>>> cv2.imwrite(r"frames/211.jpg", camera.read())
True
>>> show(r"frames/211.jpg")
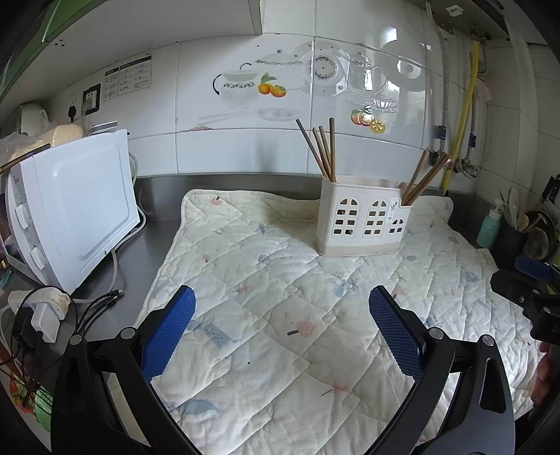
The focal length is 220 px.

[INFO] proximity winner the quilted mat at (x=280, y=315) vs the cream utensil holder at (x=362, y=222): the quilted mat
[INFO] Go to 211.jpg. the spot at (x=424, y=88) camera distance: 42 centimeters
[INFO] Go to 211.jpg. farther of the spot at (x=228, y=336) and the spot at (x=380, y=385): the spot at (x=228, y=336)
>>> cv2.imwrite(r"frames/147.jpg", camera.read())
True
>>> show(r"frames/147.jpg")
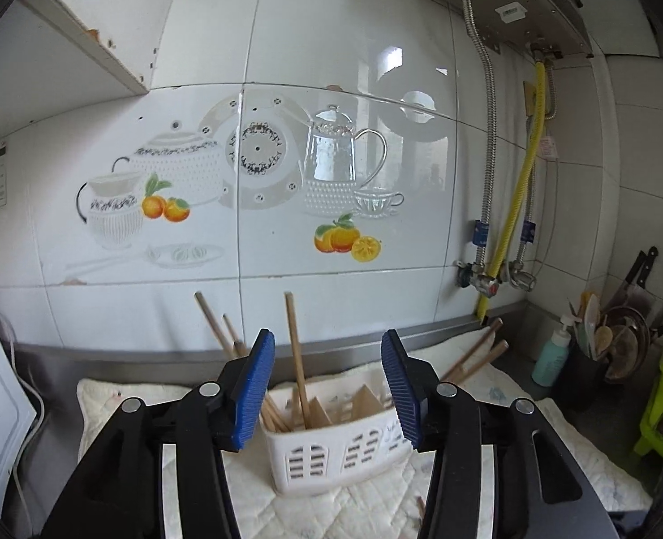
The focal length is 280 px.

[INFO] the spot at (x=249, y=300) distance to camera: 36 centimeters
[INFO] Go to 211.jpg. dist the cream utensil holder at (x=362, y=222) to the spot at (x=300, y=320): 21 centimeters
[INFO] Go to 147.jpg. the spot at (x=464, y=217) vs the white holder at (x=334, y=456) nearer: the white holder at (x=334, y=456)
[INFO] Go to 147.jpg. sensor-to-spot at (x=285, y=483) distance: 24 centimeters
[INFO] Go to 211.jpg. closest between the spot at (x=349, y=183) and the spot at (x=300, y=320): the spot at (x=300, y=320)
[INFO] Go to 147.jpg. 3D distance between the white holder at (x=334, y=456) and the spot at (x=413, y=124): 44 centimeters
